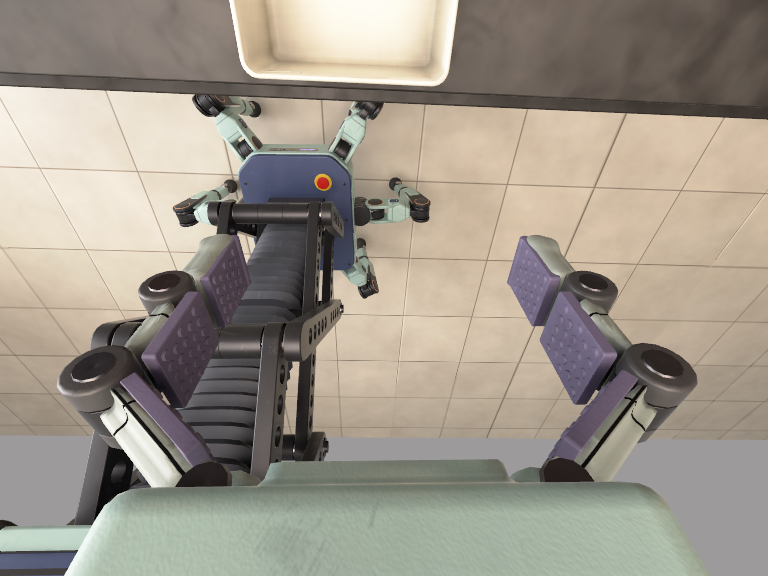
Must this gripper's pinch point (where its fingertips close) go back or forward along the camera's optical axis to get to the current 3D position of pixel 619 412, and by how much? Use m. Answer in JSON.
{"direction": "back", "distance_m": 0.066}

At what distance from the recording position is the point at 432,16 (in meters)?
0.258

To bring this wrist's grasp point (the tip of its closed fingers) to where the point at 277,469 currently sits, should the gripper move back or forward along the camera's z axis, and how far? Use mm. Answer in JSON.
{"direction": "back", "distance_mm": 85}

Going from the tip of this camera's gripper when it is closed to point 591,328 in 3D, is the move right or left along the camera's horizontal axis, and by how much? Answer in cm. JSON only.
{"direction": "right", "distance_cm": 5.7}

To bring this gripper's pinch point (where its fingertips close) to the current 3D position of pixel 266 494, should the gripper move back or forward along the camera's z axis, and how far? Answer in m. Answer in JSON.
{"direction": "back", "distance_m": 0.093}

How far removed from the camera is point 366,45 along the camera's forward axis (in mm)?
270

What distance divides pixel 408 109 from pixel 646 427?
120.2cm

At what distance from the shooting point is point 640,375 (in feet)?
0.265

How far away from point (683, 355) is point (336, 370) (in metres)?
1.885

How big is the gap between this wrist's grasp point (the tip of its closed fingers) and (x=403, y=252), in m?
1.320

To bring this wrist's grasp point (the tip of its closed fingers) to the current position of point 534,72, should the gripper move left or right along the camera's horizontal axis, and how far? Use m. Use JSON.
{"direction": "right", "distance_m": 0.125}

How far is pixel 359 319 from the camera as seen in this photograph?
1.681 meters

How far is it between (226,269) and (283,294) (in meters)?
0.569

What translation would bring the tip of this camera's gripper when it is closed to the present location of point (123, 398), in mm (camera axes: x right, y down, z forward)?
(-55, 36, -65)

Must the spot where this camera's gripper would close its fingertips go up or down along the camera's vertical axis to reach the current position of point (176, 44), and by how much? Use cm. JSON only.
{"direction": "up", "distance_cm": 17.7}

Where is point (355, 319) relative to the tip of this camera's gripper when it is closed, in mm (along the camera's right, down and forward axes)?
(-136, 164, 1541)

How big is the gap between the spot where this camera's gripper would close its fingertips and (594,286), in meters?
0.074

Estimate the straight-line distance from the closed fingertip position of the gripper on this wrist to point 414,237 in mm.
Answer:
1288

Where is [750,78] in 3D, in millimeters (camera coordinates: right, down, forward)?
(306, -175, 290)

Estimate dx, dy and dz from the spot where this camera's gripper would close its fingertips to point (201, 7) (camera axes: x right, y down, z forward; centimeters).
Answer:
(-13.3, -19.4, 11.7)
